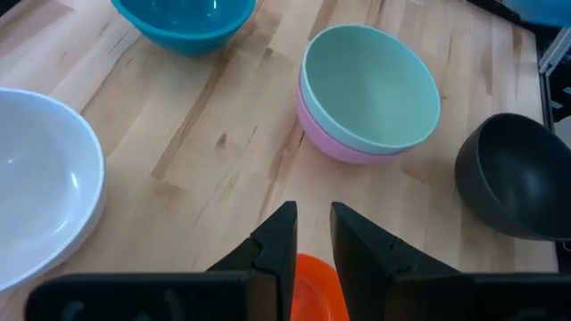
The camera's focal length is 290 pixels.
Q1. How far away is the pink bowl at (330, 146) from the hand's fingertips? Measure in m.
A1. Around 0.184m.

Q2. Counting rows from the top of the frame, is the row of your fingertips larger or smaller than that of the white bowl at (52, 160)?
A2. Larger.

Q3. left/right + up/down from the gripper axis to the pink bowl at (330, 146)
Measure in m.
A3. 0.031m to the right, 0.027m down.

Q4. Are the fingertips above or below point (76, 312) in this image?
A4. Above.

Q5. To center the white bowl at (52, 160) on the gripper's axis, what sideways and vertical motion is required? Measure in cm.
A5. 22.2cm to the left, 3.0cm down.

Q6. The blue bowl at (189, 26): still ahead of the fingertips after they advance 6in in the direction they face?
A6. Yes.

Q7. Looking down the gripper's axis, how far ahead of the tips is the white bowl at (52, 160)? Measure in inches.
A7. Around 5.7in.

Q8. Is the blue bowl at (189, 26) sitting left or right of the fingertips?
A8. Left.

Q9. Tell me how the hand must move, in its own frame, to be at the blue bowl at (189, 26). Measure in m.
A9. 0.137m to the left, 0.095m up, 0.307m forward.

